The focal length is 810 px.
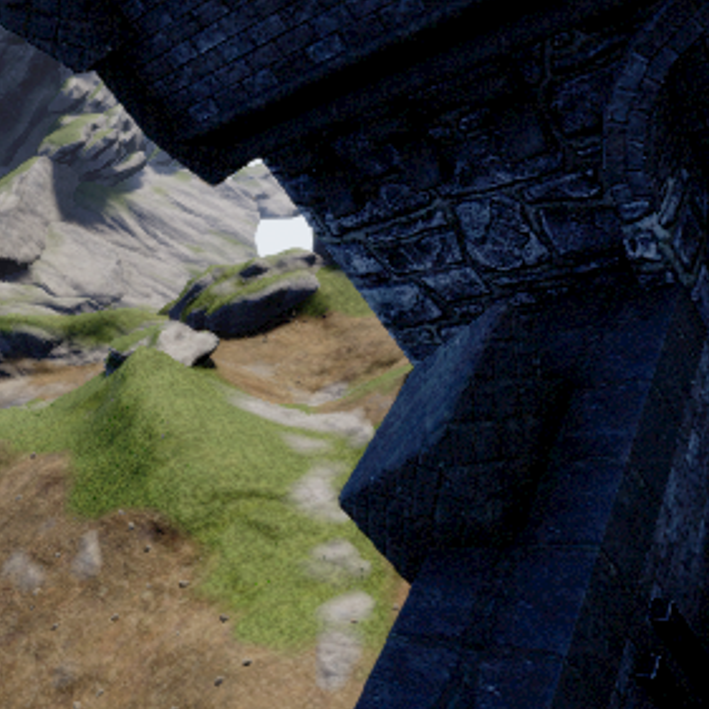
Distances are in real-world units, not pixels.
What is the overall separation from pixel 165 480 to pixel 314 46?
83.9ft

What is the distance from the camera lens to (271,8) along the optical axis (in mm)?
5749

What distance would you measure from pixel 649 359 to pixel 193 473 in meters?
25.8

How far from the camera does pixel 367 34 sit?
18.1 ft

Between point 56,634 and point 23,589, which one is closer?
point 56,634

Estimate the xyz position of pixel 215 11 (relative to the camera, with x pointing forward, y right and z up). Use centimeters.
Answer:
(601, -99, 255)

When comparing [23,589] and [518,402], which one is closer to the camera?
[518,402]

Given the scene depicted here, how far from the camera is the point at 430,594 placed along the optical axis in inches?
207

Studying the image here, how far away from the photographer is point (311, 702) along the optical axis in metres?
21.5

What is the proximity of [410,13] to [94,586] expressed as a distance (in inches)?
1019

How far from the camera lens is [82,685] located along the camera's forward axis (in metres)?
24.7

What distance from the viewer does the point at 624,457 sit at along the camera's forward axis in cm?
510

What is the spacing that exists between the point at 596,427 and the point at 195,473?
25723 millimetres

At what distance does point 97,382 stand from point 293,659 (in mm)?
20925

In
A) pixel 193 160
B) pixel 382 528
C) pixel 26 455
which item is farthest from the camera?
pixel 26 455

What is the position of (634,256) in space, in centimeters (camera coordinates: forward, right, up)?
(607, 222, 78)

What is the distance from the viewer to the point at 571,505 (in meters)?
5.08

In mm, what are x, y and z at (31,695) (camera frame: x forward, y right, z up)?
(25292, -9039, -9702)

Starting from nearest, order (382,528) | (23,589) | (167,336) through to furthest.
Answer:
1. (382,528)
2. (23,589)
3. (167,336)

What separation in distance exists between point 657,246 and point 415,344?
3.14 metres

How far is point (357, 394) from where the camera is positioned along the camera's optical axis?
3832 cm

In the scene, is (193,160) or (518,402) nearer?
(518,402)

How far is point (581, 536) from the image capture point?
484cm
